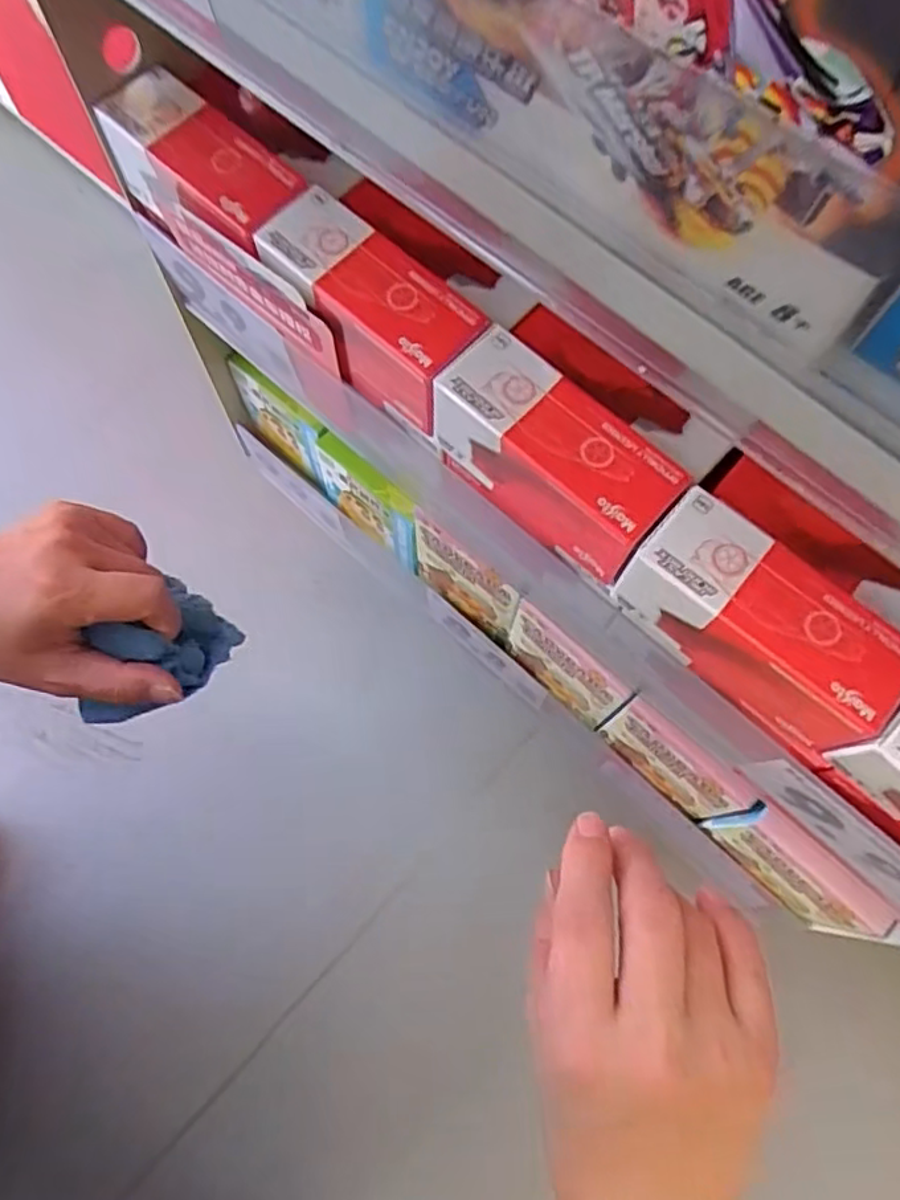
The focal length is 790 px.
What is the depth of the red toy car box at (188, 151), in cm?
30.4
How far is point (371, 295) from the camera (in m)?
0.274
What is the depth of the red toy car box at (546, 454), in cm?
27.5
